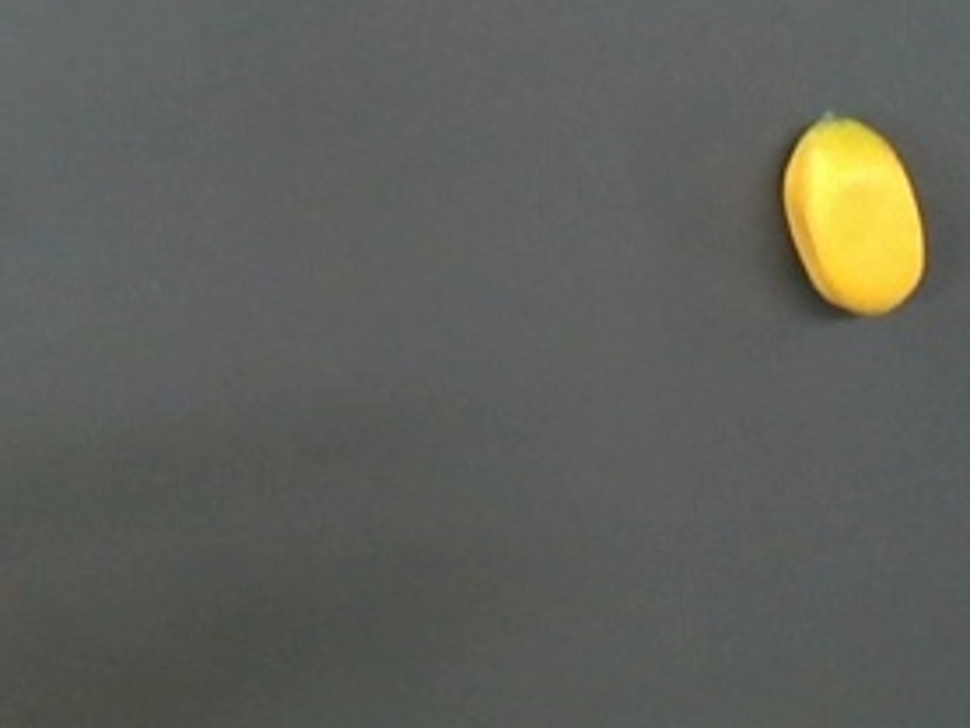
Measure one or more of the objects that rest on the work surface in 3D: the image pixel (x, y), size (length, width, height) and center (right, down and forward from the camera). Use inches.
yellow mango: [856, 225], [3.1, 2.1, 1.5], [6.0, -2.5, 22.2] in

